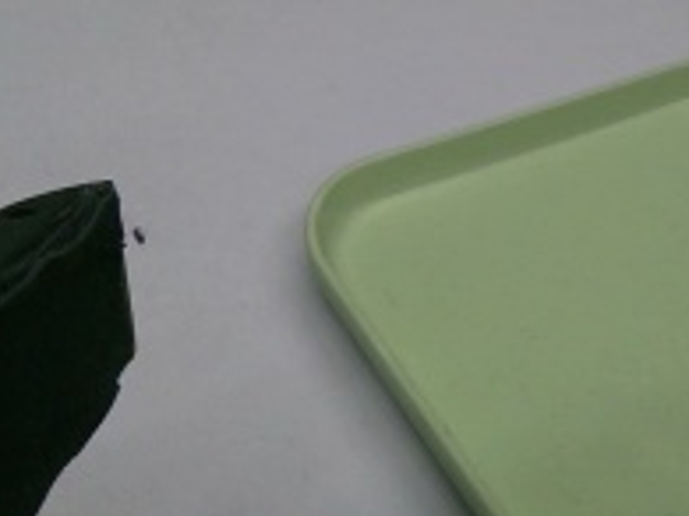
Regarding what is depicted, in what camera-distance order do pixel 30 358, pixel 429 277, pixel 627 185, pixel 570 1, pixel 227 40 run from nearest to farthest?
pixel 30 358, pixel 429 277, pixel 627 185, pixel 227 40, pixel 570 1

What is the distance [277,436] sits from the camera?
0.603 ft

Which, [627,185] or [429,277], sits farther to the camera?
[627,185]

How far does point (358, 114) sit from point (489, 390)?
4.80 inches

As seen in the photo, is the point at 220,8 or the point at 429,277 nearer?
the point at 429,277

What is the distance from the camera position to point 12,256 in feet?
0.260

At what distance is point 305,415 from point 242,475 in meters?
0.020

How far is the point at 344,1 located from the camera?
0.331 m

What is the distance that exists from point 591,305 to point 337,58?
14.7cm

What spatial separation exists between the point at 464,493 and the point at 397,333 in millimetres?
49

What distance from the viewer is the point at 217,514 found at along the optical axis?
0.171 meters

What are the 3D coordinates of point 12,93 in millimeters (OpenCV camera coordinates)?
(-113, -57, 278)

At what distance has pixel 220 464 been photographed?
0.587ft

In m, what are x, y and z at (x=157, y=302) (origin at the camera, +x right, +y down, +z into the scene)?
(-0.048, 0.011, 0.212)

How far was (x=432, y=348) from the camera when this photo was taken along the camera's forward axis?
0.652 ft

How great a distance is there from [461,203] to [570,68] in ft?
0.334

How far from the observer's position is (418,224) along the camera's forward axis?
0.754 ft

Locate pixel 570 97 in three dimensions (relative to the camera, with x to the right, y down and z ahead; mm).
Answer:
(79, -56, 259)

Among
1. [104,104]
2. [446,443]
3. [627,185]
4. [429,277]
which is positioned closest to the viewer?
[446,443]

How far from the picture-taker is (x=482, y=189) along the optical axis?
241mm

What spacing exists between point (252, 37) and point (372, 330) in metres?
0.164

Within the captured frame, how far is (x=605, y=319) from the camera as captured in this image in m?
0.205

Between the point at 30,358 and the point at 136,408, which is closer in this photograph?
the point at 30,358
